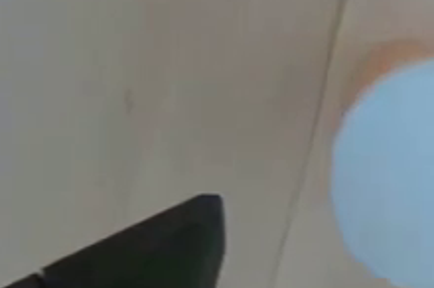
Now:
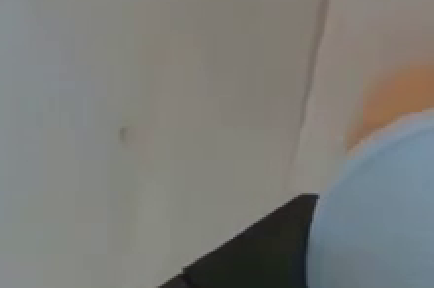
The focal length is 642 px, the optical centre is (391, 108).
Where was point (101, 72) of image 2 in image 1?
[107, 36]
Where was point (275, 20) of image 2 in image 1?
out of view
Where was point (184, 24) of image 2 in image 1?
out of view
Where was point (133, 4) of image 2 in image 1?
out of view
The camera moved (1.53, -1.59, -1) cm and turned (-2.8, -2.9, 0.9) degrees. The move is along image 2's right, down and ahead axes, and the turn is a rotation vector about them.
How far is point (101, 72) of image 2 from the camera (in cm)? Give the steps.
Match in image 1: (107, 36)
Lens distortion: small
Corrected for the turn = (107, 36) rotated by (2.8, 2.9, -0.9) degrees = (142, 10)
Disparity in y = 10 - 72 = -62 px
Pixels from centre = 10 - 108 = -98 px
Depth = (focal length * move down - pixels from centre * move ahead) / disparity = (642 * (-1.59) - (-98) * (-1)) / (-62) = (-1020.78 - 98) / (-62) = -1118.78 / (-62) = 18.0 cm
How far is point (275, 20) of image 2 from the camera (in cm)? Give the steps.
Match in image 1: out of view, so can't triangulate
Estimated depth ~ 17.8 cm
